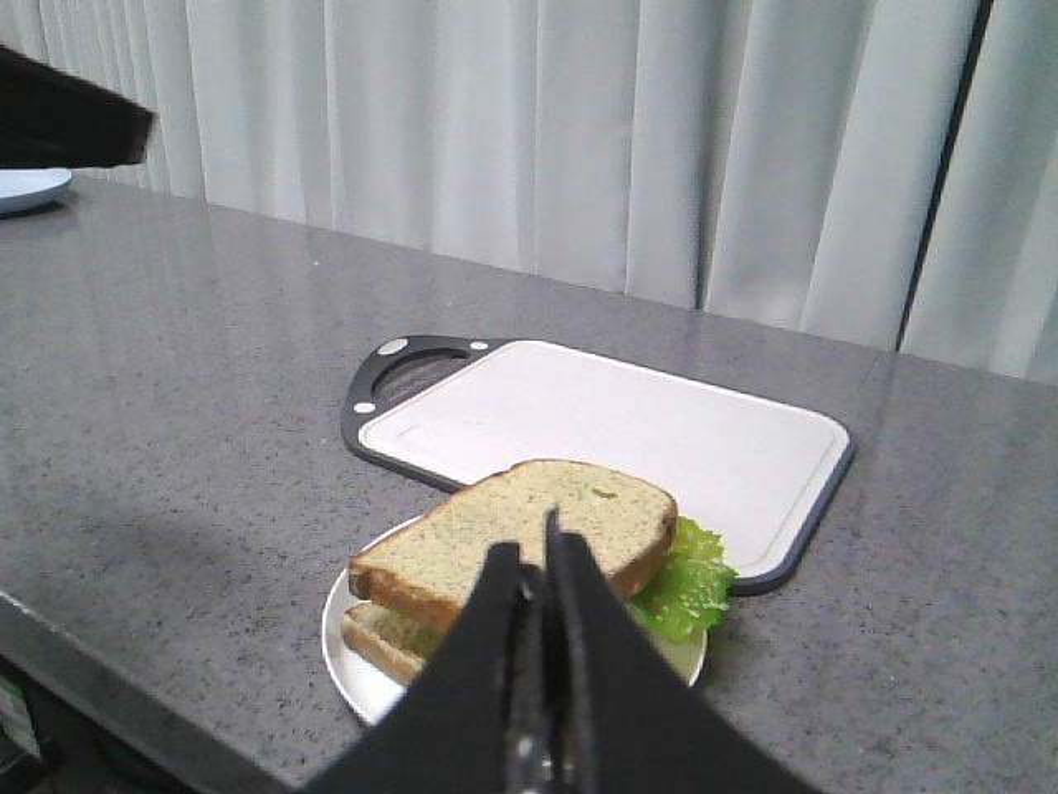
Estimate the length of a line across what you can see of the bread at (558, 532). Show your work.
Physical size ≈ 15.6 cm
Opposite edges: (349, 569), (674, 512)
Apparent size = √((674 - 349)² + (569 - 512)²) = 330 px
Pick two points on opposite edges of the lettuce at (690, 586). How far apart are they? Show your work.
Physical size ≈ 3.5 cm
Opposite edges: (661, 569), (726, 608)
Apparent size = √((726 - 661)² + (608 - 569)²) = 76 px
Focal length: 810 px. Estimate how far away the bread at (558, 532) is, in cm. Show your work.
Depth = focal length × physical size / apparent size = 810 × 15.6 / 330 = 38.3 cm
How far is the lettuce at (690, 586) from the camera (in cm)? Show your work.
Depth = focal length × physical size / apparent size = 810 × 3.5 / 76 = 37.3 cm
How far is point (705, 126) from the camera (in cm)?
79.0
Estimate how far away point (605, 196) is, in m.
0.859
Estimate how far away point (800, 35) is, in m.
0.711
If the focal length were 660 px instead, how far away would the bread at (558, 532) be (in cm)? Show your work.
Depth = focal length × physical size / apparent size = 660 × 15.6 / 330 = 31.2 cm
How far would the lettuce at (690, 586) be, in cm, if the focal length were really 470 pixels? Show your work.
Depth = focal length × physical size / apparent size = 470 × 3.5 / 76 = 21.6 cm
